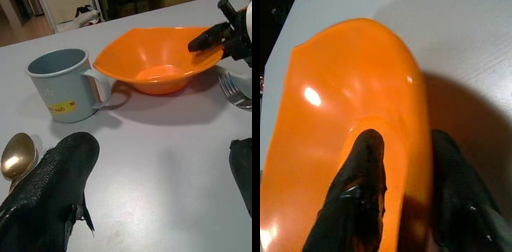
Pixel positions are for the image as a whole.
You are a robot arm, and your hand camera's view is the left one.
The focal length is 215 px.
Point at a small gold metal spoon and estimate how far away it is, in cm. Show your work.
Location: (18, 154)
Endpoints: (2, 173), (32, 141)
Apparent size = √((32 - 2)² + (173 - 141)²) = 44 px
Actual size ≈ 4.9 cm
Distance = focal length × actual size / apparent size = 215 × 4.9 / 44 = 23.9 cm
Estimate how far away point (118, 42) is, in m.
0.367
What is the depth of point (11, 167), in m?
0.233
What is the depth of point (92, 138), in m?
0.097
